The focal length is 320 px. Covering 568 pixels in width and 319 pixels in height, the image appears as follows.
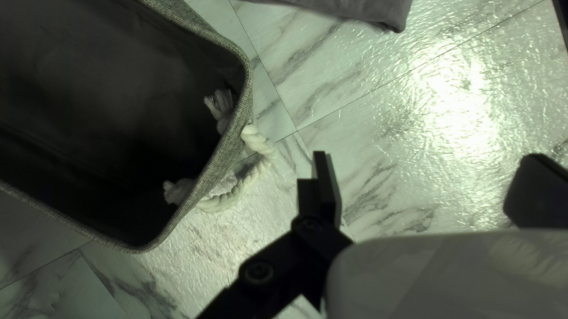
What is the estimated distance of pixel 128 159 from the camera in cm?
36.3

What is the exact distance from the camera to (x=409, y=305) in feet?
0.205

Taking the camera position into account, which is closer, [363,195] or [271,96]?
[271,96]

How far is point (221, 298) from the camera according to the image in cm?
8.8

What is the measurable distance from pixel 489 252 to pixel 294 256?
51 millimetres

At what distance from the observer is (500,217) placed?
408mm

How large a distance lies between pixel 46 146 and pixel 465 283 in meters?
0.419

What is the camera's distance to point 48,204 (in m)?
0.286

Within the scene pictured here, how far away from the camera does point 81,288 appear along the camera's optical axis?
0.404m

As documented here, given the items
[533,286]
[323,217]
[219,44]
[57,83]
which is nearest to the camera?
[533,286]

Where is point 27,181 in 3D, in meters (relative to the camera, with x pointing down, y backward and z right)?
(0.014, -0.300, -0.244)

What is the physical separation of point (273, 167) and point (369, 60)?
0.163 meters

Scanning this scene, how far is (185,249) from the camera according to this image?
0.400 metres

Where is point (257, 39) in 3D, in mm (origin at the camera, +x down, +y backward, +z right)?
(-140, -348, -30)

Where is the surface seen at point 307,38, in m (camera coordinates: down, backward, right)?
(-0.142, -0.350, 0.025)

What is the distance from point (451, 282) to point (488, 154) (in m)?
0.389

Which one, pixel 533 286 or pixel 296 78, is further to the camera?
pixel 296 78

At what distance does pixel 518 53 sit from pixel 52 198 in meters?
0.515

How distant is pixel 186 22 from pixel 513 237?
0.781 ft

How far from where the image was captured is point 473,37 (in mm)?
357

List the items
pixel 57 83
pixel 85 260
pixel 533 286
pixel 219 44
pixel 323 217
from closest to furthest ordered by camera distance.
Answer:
1. pixel 533 286
2. pixel 323 217
3. pixel 219 44
4. pixel 57 83
5. pixel 85 260

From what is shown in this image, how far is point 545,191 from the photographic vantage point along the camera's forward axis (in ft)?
0.408

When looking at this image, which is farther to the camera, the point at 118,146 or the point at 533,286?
the point at 118,146
